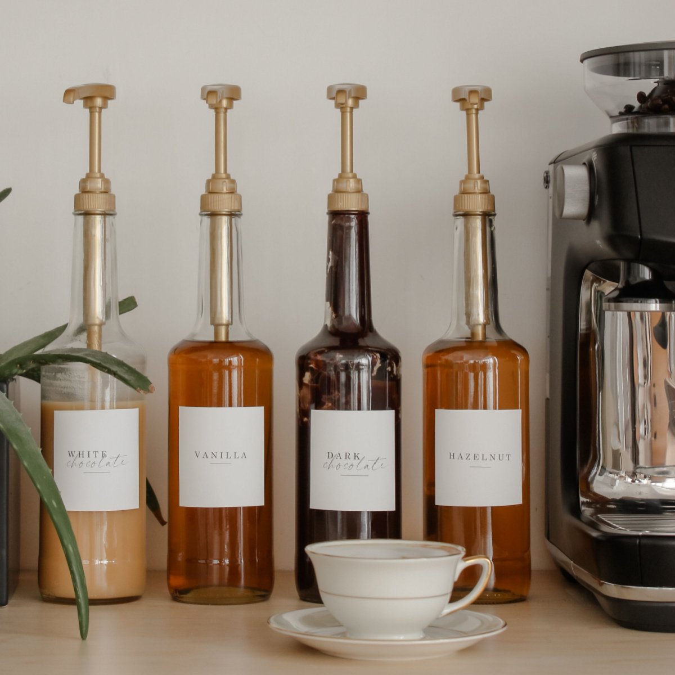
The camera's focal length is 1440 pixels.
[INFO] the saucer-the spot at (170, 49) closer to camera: The saucer
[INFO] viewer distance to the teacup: 35.9 inches
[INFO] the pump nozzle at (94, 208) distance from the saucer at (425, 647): 16.7 inches
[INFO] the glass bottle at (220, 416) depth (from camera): 42.2 inches
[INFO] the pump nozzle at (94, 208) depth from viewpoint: 43.2 inches
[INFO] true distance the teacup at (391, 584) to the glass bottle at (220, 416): 8.8 inches
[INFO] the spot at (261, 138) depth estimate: 48.0 inches
